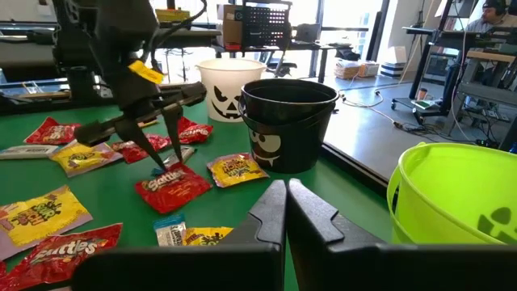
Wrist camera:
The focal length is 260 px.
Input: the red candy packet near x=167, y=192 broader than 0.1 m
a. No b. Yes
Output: a
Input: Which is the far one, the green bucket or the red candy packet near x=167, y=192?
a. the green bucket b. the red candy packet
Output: b
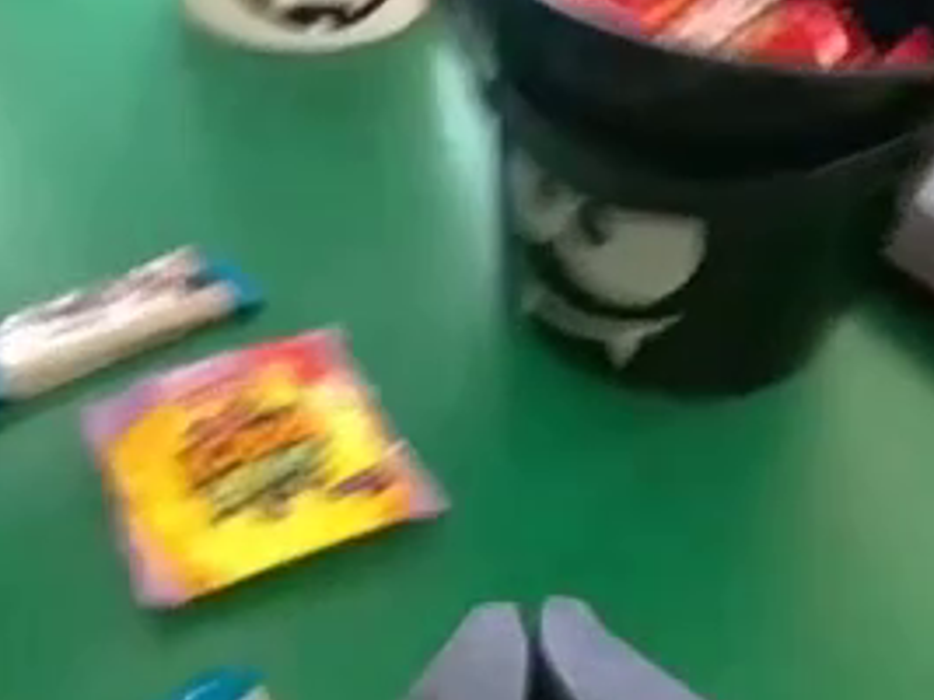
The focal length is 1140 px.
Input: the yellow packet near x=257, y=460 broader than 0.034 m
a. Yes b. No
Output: a
